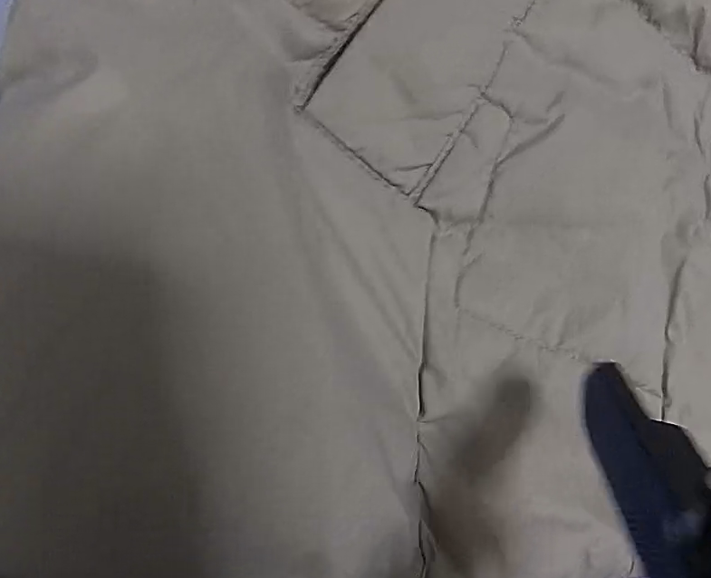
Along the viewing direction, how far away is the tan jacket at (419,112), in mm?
139

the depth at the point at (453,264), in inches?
5.9

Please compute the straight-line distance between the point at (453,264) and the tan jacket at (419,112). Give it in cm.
4.2

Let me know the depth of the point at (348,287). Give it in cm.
13.3

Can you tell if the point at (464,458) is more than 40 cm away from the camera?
No.

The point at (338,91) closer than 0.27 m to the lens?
Yes.

